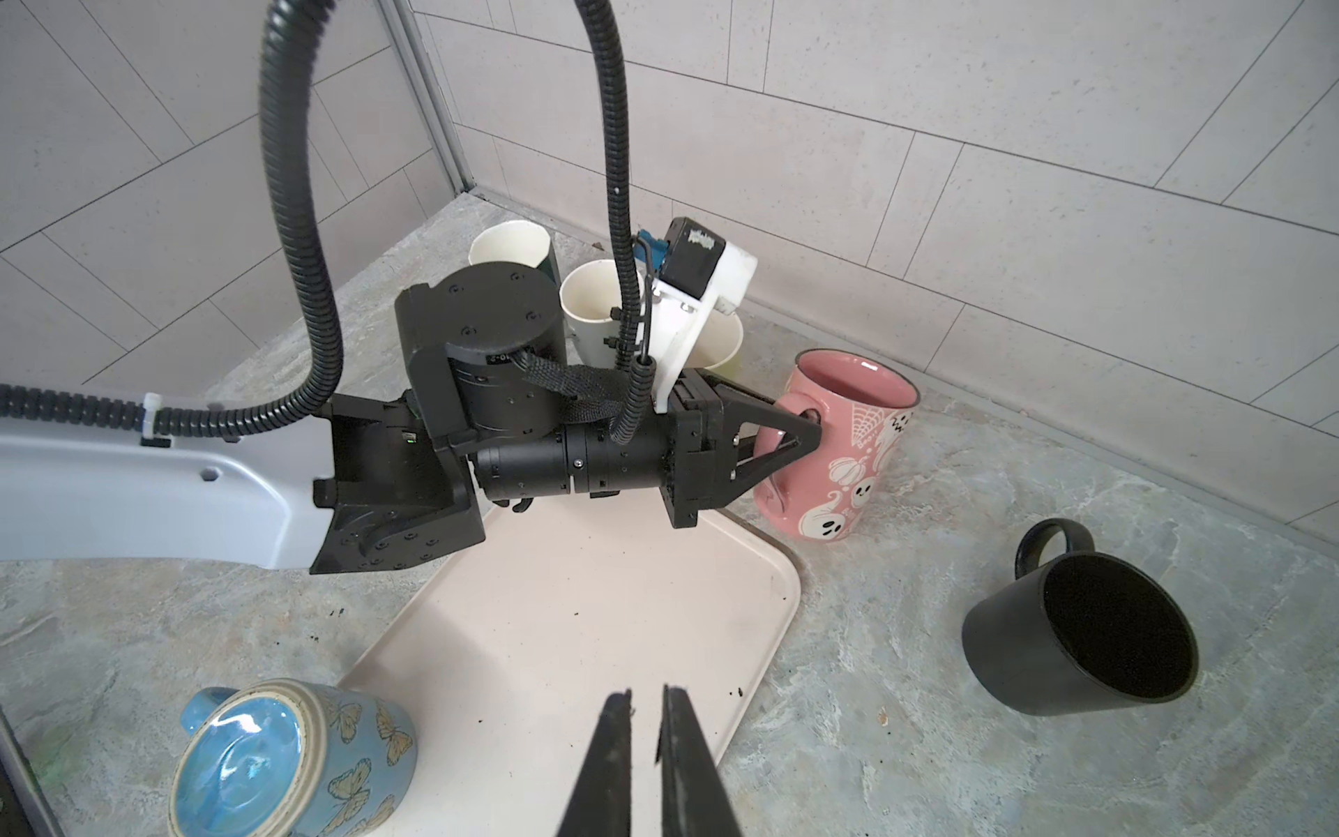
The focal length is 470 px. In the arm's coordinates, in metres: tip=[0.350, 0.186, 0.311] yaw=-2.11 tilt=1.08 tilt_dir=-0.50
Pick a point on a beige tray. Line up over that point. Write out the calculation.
Beige tray: at (593, 602)
Where the gripper would land: (671, 780)
Offset right in the image: about -0.063 m
Offset up in the image: about 0.119 m
Image right, in the arm's axes = (cos(yaw), sin(yaw)) = (cos(-2.11), sin(-2.11)) = (-0.513, -0.858)
Image up, in the arm's axes = (-sin(yaw), cos(yaw)) = (0.858, -0.513)
Move = offset right * image right + offset up * image up = -0.063 * (-0.513, -0.858) + 0.119 * (0.858, -0.513) = (0.134, -0.007) m
New position = tip + move = (0.350, 0.186) + (0.134, -0.007) = (0.484, 0.179) m
Distance to move = sqrt(0.134^2 + (-0.007)^2) = 0.134 m
Lined up before moving (within 0.02 m)? 0.134 >= 0.02, so no
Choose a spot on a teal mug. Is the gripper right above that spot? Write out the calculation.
Teal mug: at (300, 757)
Where the gripper would land: (671, 780)
Offset right in the image: about -0.201 m
Offset up in the image: about 0.008 m
Image right, in the arm's axes = (cos(yaw), sin(yaw)) = (cos(-2.11), sin(-2.11)) = (-0.513, -0.858)
Image up, in the arm's axes = (-sin(yaw), cos(yaw)) = (0.858, -0.513)
Move = offset right * image right + offset up * image up = -0.201 * (-0.513, -0.858) + 0.008 * (0.858, -0.513) = (0.110, 0.168) m
New position = tip + move = (0.350, 0.186) + (0.110, 0.168) = (0.460, 0.354) m
Distance to move = sqrt(0.110^2 + 0.168^2) = 0.201 m
Lined up (within 0.02 m)? 0.201 >= 0.02, so no
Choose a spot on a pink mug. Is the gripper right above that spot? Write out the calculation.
Pink mug: at (811, 498)
Where the gripper would land: (671, 780)
Offset right in the image: about 0.106 m
Offset up in the image: about 0.148 m
Image right, in the arm's axes = (cos(yaw), sin(yaw)) = (cos(-2.11), sin(-2.11)) = (-0.513, -0.858)
Image up, in the arm's axes = (-sin(yaw), cos(yaw)) = (0.858, -0.513)
Move = offset right * image right + offset up * image up = 0.106 * (-0.513, -0.858) + 0.148 * (0.858, -0.513) = (0.073, -0.167) m
New position = tip + move = (0.350, 0.186) + (0.073, -0.167) = (0.423, 0.019) m
Distance to move = sqrt(0.073^2 + (-0.167)^2) = 0.182 m
Lined up (within 0.02 m)? 0.182 >= 0.02, so no
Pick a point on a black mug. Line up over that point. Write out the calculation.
Black mug: at (1057, 658)
Where the gripper would land: (671, 780)
Offset right in the image: about 0.230 m
Offset up in the image: about 0.050 m
Image right, in the arm's axes = (cos(yaw), sin(yaw)) = (cos(-2.11), sin(-2.11)) = (-0.513, -0.858)
Image up, in the arm's axes = (-sin(yaw), cos(yaw)) = (0.858, -0.513)
Move = offset right * image right + offset up * image up = 0.230 * (-0.513, -0.858) + 0.050 * (0.858, -0.513) = (-0.075, -0.223) m
New position = tip + move = (0.350, 0.186) + (-0.075, -0.223) = (0.275, -0.037) m
Distance to move = sqrt((-0.075)^2 + (-0.223)^2) = 0.235 m
Lined up before moving (within 0.02 m)? 0.235 >= 0.02, so no
